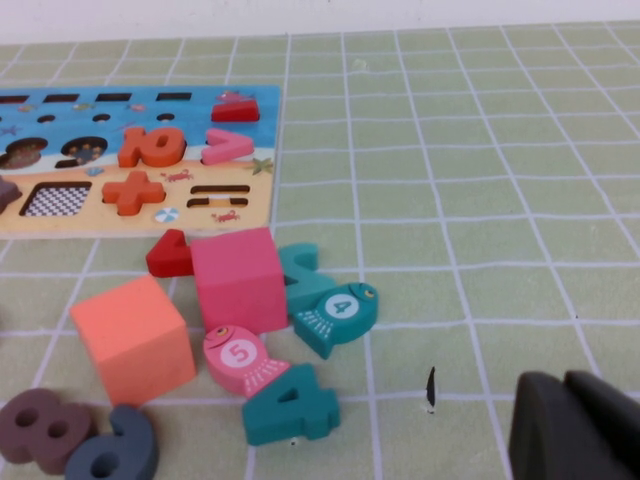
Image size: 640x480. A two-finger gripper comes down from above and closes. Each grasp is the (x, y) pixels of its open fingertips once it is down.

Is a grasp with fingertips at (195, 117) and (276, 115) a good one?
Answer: Yes

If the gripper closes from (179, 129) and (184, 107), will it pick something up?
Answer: No

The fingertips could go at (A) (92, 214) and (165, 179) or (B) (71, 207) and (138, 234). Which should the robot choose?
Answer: A

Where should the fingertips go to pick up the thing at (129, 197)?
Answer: [[95, 218], [173, 182]]

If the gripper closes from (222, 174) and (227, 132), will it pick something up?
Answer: Yes

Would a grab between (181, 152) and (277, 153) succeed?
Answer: No

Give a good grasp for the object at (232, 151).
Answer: [[189, 178], [257, 135]]

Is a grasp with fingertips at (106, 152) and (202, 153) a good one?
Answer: Yes

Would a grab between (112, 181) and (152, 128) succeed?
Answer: Yes

